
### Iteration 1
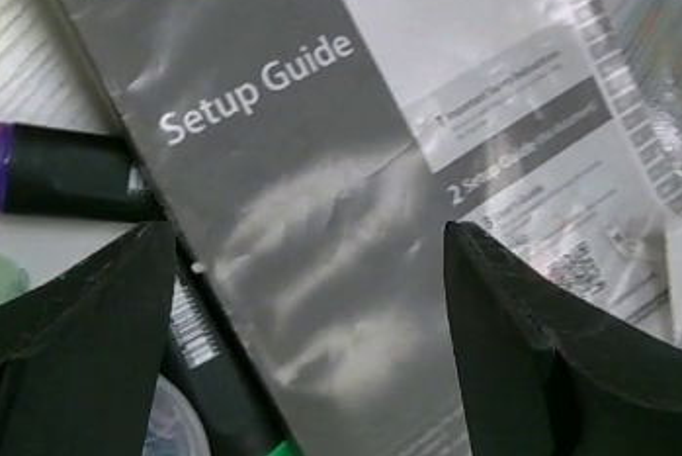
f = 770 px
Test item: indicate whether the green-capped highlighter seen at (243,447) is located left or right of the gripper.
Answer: left

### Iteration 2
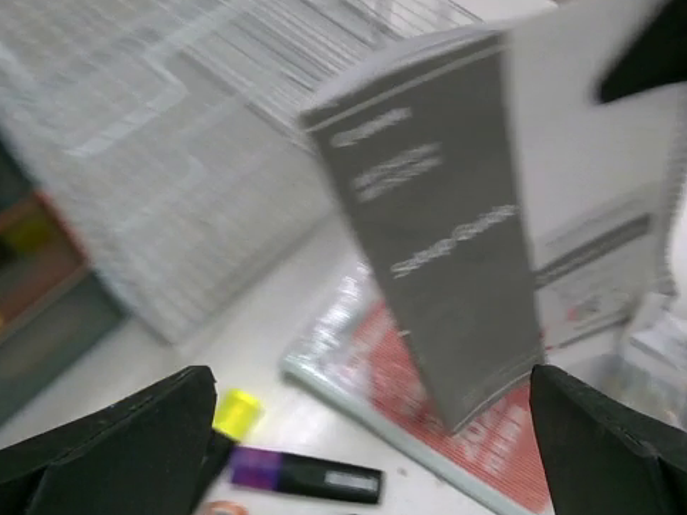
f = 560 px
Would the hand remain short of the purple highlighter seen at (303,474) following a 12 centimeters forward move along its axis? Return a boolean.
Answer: false
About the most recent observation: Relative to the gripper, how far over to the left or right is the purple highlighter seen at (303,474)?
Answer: 5 centimeters to the left
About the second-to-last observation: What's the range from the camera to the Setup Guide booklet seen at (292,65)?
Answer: 25 centimeters
